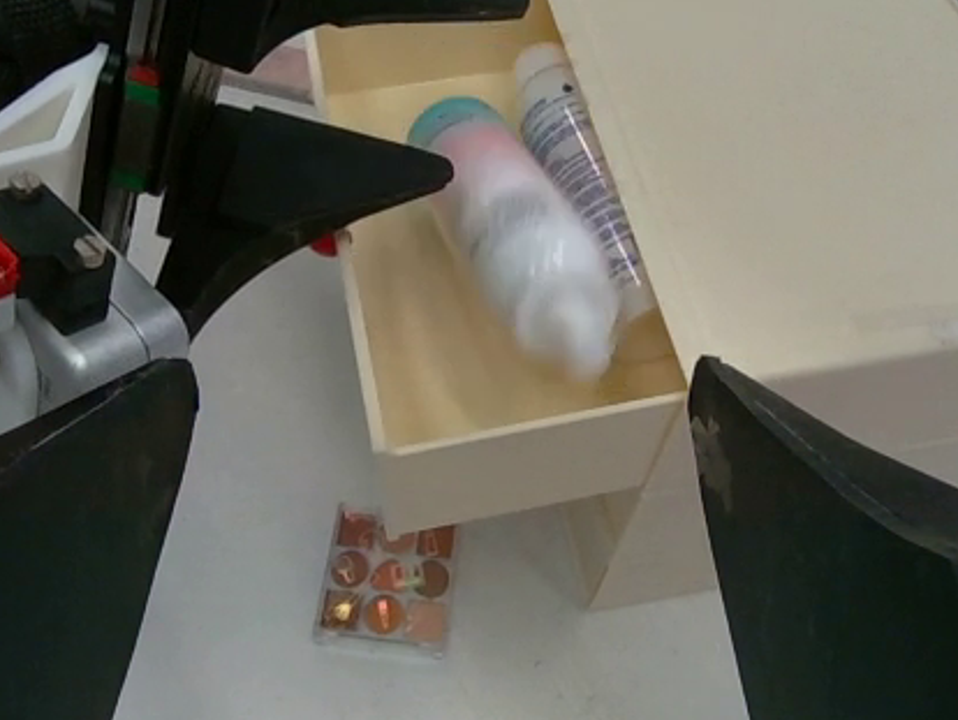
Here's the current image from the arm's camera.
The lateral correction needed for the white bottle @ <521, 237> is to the right.
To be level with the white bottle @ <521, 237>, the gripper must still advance 131 millimetres.
